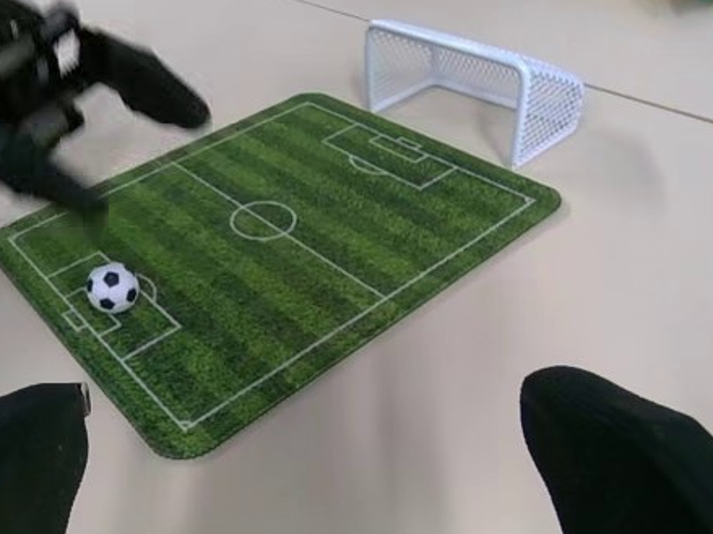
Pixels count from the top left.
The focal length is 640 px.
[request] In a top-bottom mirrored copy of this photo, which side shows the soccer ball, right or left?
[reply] left
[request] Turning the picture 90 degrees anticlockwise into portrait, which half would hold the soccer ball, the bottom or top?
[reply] bottom
